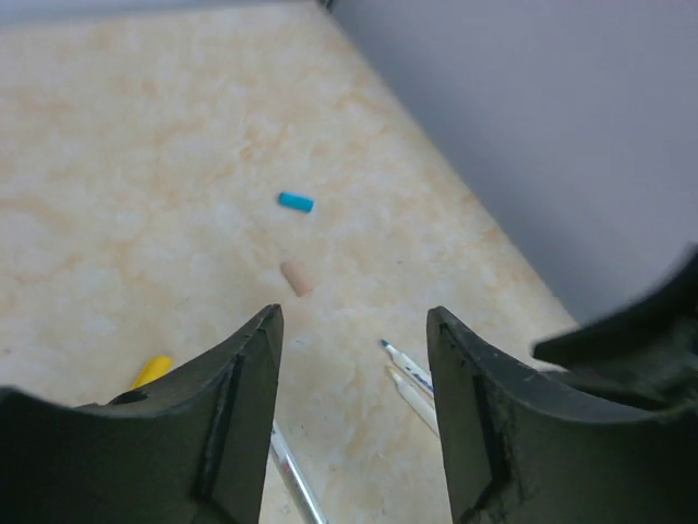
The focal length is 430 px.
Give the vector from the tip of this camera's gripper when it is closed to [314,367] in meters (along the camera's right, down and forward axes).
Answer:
(-0.033, 0.064, 0.191)

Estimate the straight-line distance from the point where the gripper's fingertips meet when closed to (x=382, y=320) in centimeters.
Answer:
24.4

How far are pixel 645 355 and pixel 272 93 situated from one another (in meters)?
0.40

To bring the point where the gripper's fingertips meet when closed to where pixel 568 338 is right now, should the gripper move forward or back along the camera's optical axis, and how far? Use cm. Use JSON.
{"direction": "forward", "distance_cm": 10.9}

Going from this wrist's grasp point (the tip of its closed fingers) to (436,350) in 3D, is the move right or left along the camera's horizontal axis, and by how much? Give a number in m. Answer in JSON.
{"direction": "right", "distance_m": 0.024}

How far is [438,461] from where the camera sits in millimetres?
356

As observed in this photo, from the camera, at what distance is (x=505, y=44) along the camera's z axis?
47.9 cm

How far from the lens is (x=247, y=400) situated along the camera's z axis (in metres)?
0.10

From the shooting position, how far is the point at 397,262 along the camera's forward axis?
42.8 centimetres

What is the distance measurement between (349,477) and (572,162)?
0.41 meters

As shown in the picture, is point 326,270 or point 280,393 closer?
point 280,393

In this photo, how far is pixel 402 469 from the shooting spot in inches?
13.32

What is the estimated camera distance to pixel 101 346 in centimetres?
27.8

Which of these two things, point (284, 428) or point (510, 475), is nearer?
point (510, 475)

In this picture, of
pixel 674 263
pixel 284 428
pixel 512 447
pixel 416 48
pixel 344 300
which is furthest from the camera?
pixel 416 48

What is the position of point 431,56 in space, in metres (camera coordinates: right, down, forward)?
(0.098, -0.264, 0.541)

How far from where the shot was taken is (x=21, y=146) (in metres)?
0.31

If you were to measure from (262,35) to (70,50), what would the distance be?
199 millimetres

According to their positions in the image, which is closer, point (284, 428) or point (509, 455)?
point (509, 455)

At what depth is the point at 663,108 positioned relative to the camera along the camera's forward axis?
16.30 inches

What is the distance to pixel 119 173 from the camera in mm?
334

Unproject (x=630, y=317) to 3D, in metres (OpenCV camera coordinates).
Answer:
(0.149, 0.029, 0.227)

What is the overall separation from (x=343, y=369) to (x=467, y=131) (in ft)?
1.20

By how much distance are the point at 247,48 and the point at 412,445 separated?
432 mm

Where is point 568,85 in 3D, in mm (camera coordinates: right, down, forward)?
(232, -192, 458)

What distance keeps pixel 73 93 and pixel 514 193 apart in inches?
19.11

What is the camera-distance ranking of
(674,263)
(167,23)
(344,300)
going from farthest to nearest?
1. (674,263)
2. (167,23)
3. (344,300)
